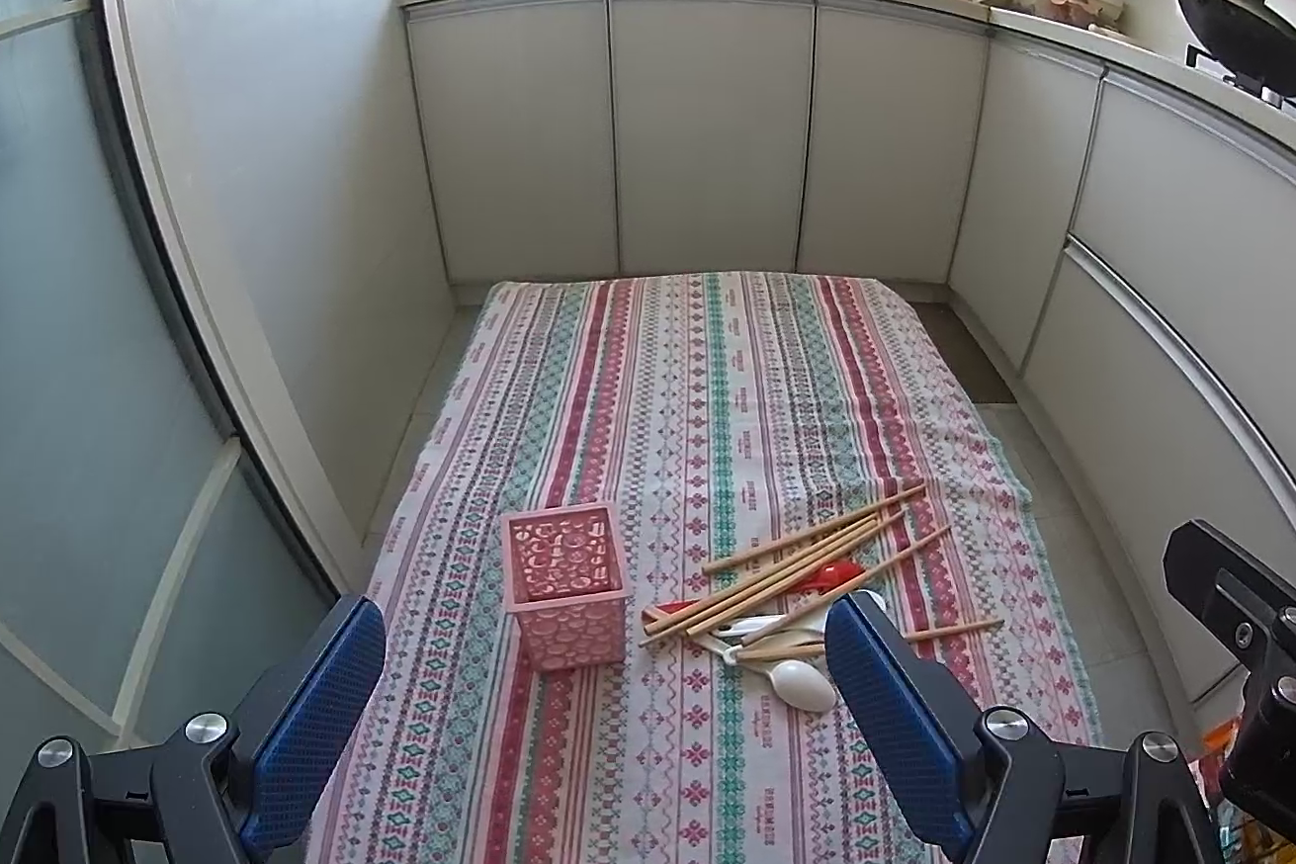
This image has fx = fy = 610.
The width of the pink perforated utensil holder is 7.8 cm.
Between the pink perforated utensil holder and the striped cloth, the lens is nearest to the striped cloth.
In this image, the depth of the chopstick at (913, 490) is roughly 52.5 cm.
